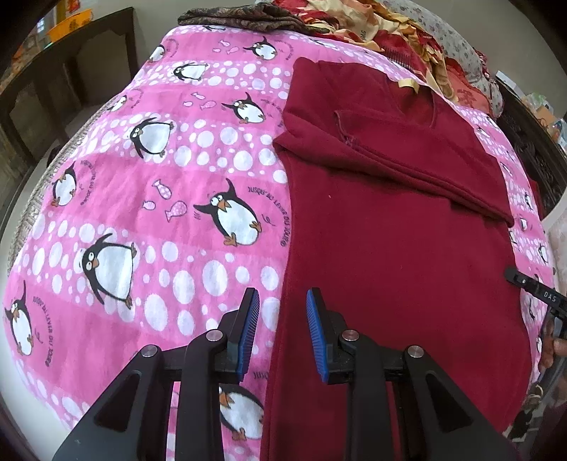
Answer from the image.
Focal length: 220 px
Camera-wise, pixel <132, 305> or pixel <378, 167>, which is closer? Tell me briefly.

Between pixel <132, 305> and pixel <378, 167>, the one more in the foreground is pixel <132, 305>.

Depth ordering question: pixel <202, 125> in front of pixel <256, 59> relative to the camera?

yep

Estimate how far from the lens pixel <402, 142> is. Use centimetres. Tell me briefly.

The camera is separated from pixel <402, 142> by 21.2 centimetres.

